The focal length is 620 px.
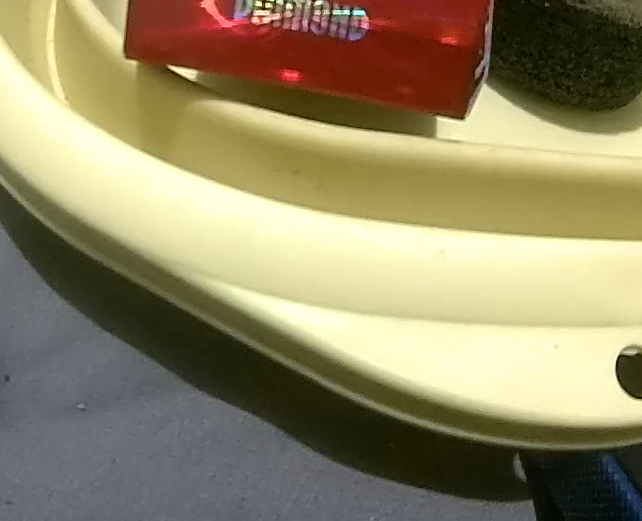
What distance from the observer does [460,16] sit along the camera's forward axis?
0.076m

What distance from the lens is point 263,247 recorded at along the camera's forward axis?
0.231 feet

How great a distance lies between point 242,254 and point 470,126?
0.238 ft

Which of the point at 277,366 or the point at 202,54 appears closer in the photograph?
the point at 202,54

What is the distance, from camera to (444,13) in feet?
0.251

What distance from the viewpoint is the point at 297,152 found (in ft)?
0.276

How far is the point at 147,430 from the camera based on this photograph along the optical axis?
9.4 centimetres

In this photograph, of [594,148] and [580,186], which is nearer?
[580,186]

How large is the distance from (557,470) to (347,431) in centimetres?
3.7

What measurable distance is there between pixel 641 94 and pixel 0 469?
160 millimetres

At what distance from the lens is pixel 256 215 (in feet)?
0.234

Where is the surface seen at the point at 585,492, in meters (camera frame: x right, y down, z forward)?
(0.044, 0.039, 0.089)

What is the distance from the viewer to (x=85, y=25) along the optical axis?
3.77 inches

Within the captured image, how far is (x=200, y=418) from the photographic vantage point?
0.096 meters

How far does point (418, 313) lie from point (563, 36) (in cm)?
7.5

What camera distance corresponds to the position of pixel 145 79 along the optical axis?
0.289 ft

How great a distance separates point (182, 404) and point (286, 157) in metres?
0.044

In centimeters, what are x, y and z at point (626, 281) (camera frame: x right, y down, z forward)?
(3.8, 0.4, 7.0)

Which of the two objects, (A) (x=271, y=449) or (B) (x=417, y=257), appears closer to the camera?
(B) (x=417, y=257)

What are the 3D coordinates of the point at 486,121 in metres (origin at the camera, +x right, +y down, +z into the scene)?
(0.036, -0.029, 0.125)

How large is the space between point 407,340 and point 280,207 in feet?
0.071

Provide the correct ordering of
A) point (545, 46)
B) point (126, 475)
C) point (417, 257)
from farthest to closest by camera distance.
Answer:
1. point (545, 46)
2. point (126, 475)
3. point (417, 257)

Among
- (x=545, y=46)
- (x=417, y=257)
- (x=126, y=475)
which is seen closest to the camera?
(x=417, y=257)
